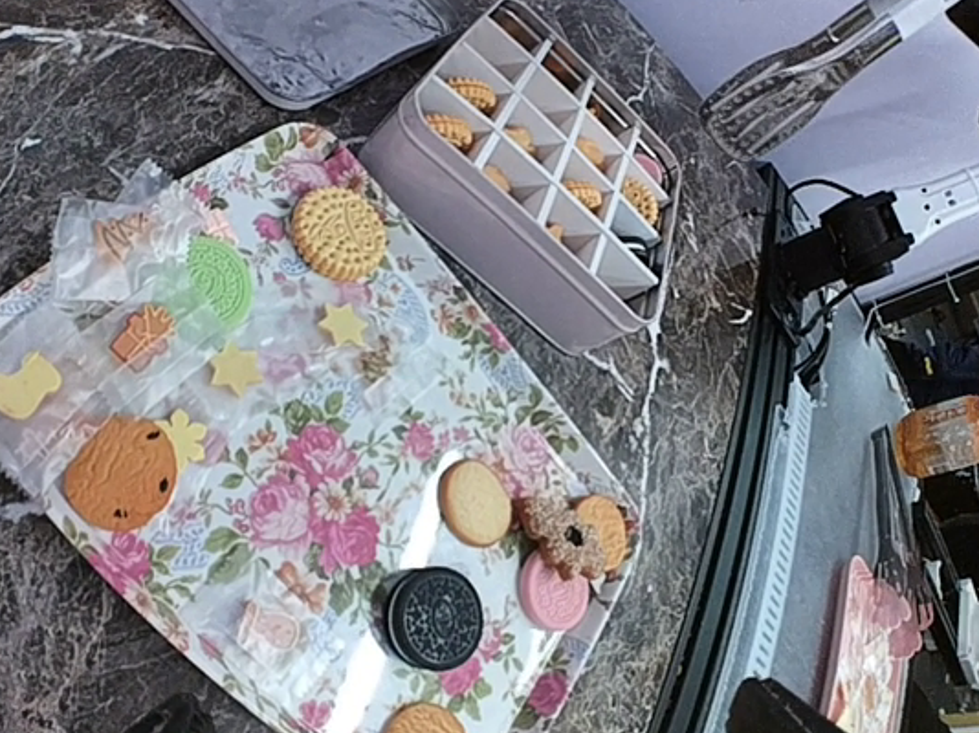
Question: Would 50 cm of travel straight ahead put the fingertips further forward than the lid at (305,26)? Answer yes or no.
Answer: Yes

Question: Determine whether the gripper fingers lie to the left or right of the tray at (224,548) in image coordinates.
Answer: Right

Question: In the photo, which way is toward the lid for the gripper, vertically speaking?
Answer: Up

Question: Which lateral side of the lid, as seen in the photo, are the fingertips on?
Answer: Right

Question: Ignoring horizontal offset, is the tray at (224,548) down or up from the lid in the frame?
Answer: Down

